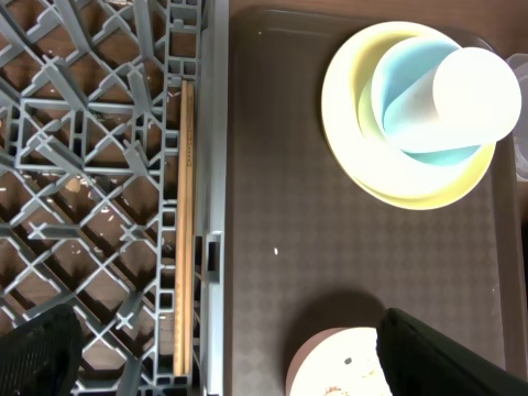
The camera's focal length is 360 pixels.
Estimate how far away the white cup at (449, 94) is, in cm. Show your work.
Real size ≈ 6.9 cm
Opposite edges: (444, 58), (457, 148)
Apparent size = √((457 − 444)² + (148 − 58)²) = 91 px
Depth = focal length × real size ÷ apparent size = 360 × 6.9 ÷ 91 = 27.3 cm
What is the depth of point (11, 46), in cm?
29.3
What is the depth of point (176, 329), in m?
0.286
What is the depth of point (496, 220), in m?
0.361
